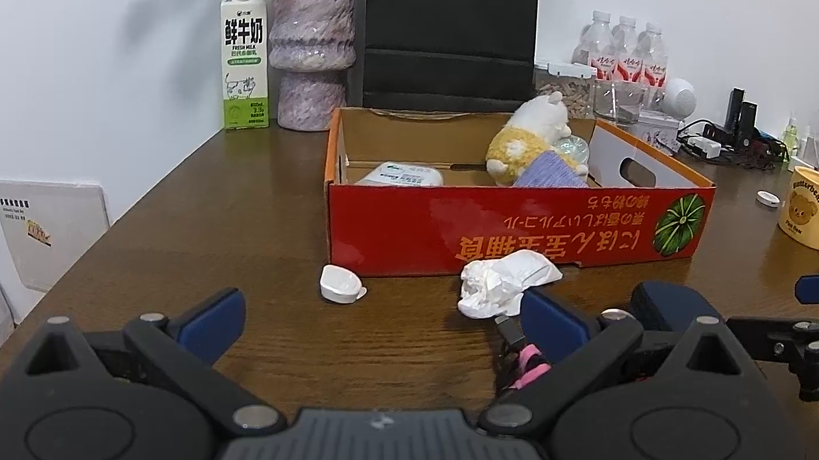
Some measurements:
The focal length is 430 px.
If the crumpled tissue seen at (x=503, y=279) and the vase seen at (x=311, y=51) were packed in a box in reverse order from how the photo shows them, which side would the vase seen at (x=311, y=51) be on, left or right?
right
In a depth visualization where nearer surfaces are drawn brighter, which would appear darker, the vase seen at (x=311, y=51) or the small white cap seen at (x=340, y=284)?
the vase
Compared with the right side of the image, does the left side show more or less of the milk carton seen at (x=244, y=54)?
more
